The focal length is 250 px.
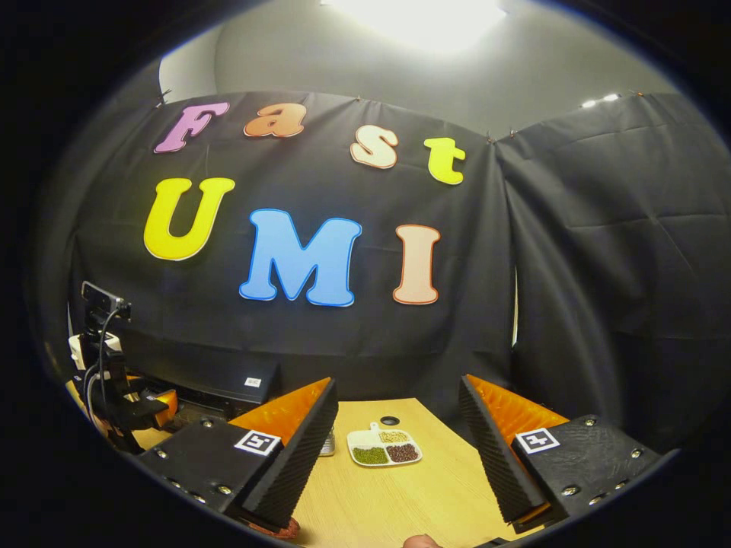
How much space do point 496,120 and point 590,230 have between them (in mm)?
989

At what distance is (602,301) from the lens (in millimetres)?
480

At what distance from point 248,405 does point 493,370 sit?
2.697ft

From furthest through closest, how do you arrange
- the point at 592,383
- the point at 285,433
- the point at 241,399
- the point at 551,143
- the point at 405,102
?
the point at 405,102 > the point at 551,143 > the point at 592,383 > the point at 241,399 > the point at 285,433

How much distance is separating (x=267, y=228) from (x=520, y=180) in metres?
0.971

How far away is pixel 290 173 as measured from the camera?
0.678m

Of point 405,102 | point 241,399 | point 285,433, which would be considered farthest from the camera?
point 405,102

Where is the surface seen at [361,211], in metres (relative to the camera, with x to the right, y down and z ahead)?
(-0.016, -0.216, 0.722)

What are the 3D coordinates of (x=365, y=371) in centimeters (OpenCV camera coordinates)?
(-0.8, 32.5, 67.3)

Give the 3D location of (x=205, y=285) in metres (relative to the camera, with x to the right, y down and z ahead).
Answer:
(-0.466, 0.032, 0.596)

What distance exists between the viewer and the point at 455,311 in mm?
777

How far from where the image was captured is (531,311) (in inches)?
28.03

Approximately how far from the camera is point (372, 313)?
2.295 ft

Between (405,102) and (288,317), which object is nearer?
(288,317)

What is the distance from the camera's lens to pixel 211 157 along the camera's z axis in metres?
0.616

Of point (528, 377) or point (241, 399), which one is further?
point (528, 377)

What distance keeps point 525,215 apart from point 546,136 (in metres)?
0.447

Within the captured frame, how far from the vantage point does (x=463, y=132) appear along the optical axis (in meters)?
0.899

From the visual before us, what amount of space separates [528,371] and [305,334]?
773 mm

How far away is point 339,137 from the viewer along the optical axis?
2.411 feet

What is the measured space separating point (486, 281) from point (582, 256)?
14.47 inches

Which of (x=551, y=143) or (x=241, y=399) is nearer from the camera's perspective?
(x=241, y=399)

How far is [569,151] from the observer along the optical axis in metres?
0.573
